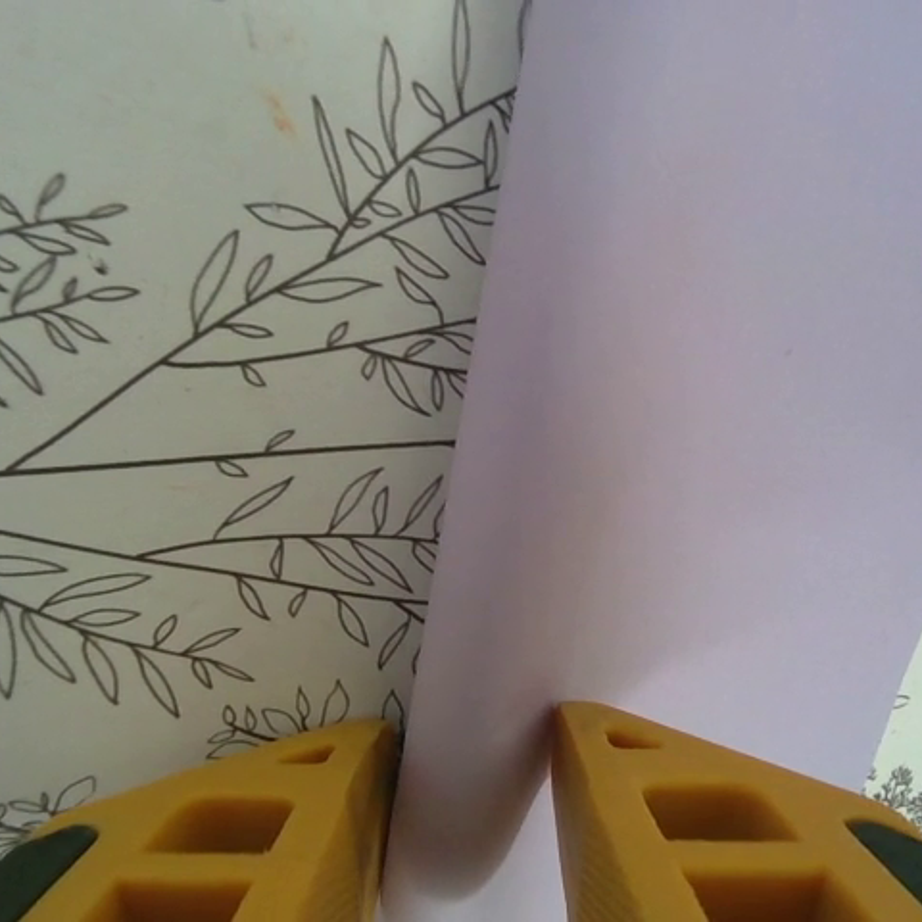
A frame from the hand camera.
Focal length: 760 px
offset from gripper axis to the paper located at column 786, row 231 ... right by 3.7 cm, then up by 5.8 cm
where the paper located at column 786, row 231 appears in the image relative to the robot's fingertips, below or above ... above
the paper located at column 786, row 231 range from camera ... 8.8 cm
